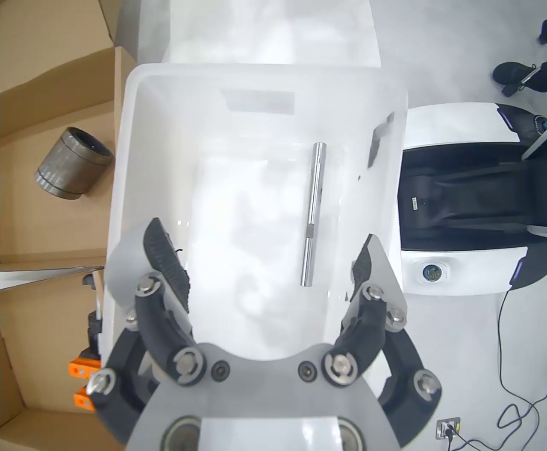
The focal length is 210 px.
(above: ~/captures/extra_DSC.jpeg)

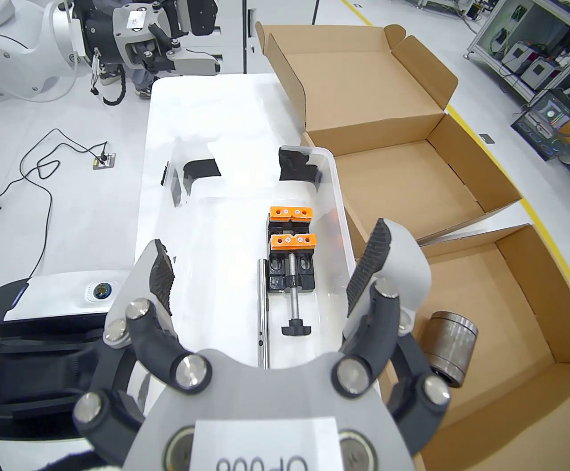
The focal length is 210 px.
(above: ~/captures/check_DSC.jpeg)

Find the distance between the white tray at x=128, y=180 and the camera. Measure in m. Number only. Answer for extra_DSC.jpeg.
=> 0.154
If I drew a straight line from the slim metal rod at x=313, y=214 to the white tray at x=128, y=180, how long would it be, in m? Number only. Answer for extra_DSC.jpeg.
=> 0.174
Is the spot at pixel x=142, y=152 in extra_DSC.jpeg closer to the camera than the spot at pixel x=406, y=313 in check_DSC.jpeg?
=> No
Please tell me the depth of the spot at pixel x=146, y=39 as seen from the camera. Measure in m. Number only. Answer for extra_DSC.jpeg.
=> 0.250
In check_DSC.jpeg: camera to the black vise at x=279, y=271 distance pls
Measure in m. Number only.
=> 0.274
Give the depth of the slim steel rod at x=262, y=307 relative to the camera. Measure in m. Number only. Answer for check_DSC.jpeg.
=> 0.263
